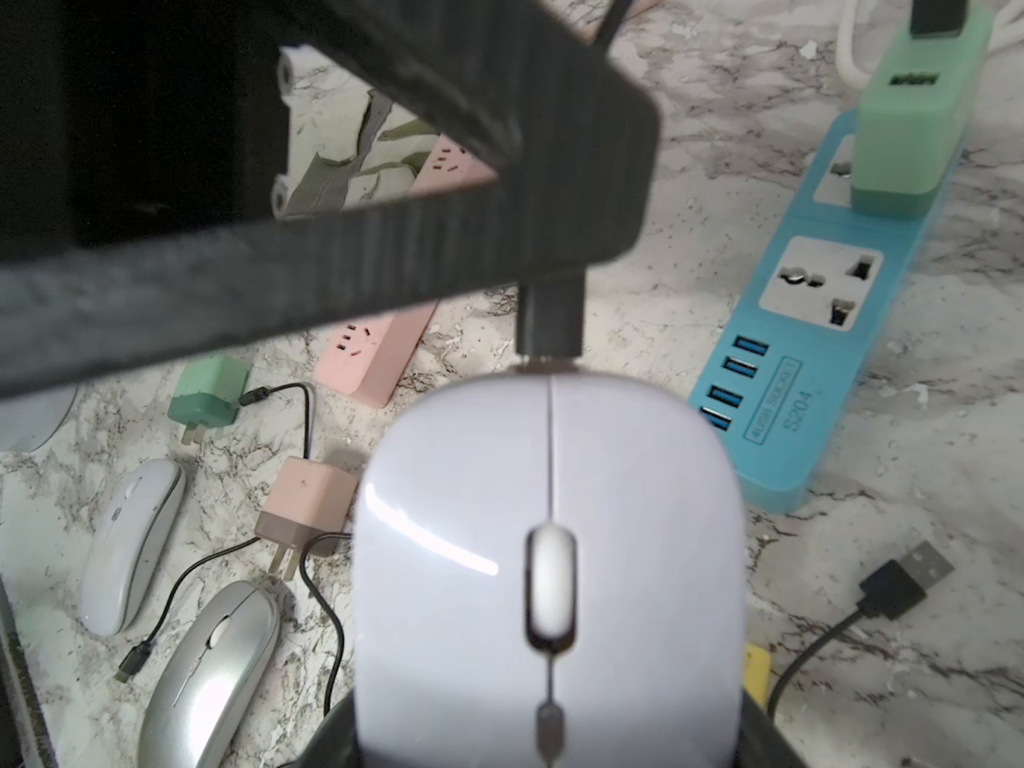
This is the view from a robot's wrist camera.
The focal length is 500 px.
To pick up the white mouse seen at <135, 521>, how wide is it across? In mm, please. A rough figure will do. Tell me briefly.
=> 46mm, roughly.
Let me know the depth of the pink power strip. In mm, please. A rough figure will do. Answer in a sentence.
=> The camera is 287mm from the pink power strip.
What's the camera depth reading for the white mouse seen at <135, 521>? In mm, please. A rough figure will do. Tell me briefly.
=> Estimated at 329mm.
